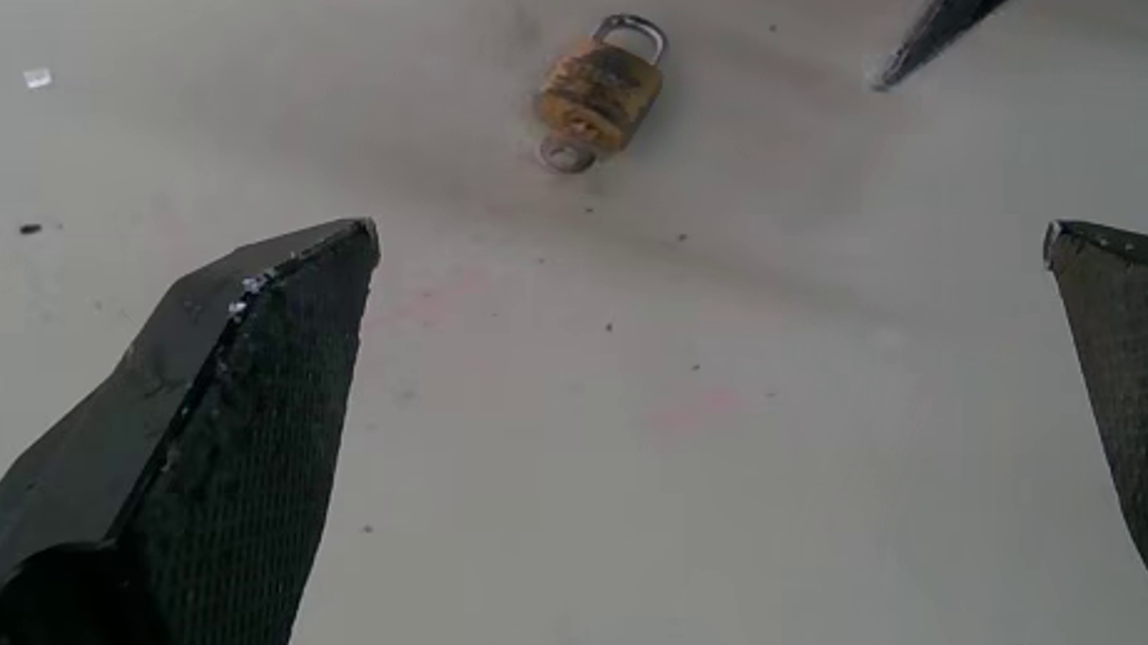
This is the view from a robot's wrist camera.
(1) will need to grip the padlock, how wide is it
Solution: 2.3 centimetres
